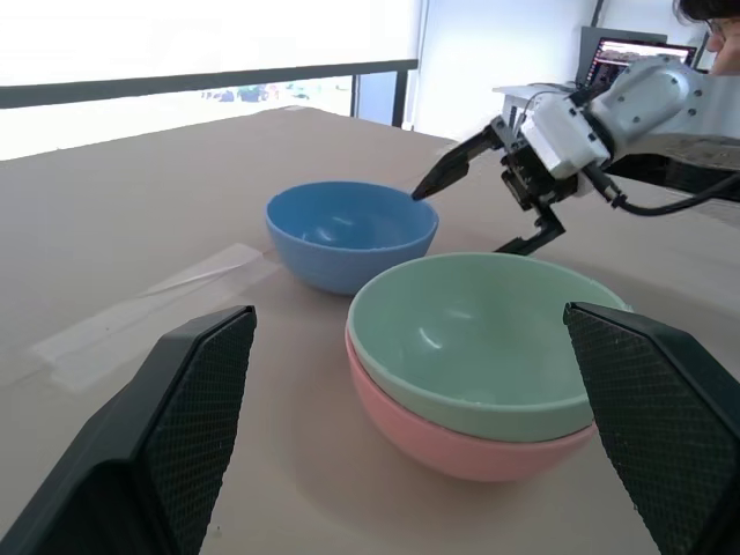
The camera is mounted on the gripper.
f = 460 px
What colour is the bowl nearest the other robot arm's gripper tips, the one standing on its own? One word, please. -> Blue
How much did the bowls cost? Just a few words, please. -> The photo can't tell me.
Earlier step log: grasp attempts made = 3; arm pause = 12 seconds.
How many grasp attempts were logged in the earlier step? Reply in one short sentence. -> The log recorded 3 grasp attempts.
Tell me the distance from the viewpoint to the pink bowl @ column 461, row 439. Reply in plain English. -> The pink bowl @ column 461, row 439 sits about 182 mm away.
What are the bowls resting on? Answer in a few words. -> A plain, brownish tabletop.
